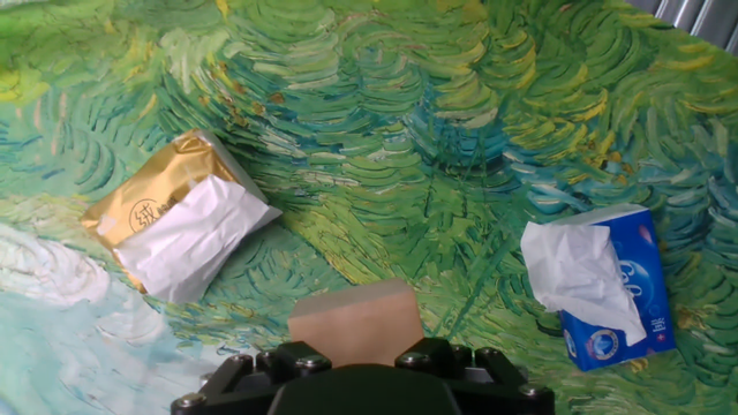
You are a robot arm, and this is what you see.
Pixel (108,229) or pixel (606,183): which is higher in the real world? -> pixel (108,229)
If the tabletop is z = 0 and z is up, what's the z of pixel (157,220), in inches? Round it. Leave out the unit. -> 2
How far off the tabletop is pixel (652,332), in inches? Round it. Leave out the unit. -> 2
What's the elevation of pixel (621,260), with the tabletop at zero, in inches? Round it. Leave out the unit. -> 2
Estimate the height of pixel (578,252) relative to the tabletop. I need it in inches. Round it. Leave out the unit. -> 2
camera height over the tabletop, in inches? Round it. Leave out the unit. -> 20
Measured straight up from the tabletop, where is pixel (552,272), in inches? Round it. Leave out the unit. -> 2
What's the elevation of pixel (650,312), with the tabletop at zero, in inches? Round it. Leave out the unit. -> 2
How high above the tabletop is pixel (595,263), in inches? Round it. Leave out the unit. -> 2
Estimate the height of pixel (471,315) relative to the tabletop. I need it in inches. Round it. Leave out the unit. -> 0
